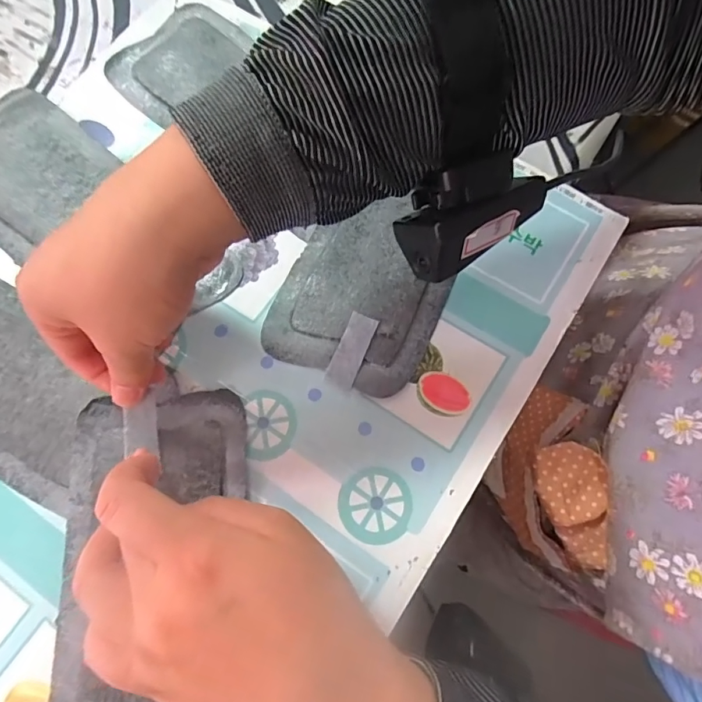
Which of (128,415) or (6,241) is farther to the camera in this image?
(6,241)

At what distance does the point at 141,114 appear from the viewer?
0.34 meters

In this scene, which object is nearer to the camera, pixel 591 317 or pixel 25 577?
pixel 25 577

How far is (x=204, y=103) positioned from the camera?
15.9 centimetres

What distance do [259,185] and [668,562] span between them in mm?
257

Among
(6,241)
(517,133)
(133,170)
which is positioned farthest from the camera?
(6,241)

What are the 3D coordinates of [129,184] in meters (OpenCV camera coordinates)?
(-0.079, -0.059, 0.164)

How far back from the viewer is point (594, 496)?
0.30m

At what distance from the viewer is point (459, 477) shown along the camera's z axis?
26.0 cm

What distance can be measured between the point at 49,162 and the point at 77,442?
20.0 cm

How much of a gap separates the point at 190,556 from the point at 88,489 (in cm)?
12.2

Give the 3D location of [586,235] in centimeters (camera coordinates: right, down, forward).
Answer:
(15.7, -7.7, 30.6)

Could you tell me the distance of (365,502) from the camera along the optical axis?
0.26 metres

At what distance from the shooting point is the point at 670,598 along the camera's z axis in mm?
221

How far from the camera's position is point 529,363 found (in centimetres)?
27.8

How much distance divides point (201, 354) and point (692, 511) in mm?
276

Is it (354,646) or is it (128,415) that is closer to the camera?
(354,646)

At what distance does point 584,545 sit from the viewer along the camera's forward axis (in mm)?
306

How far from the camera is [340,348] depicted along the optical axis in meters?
0.28

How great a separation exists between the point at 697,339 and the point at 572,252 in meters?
0.09

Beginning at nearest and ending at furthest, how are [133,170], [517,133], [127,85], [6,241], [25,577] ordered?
[133,170]
[517,133]
[25,577]
[6,241]
[127,85]

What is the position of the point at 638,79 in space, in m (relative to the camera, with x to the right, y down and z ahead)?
(0.118, -0.112, 0.189)

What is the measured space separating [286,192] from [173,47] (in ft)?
0.87
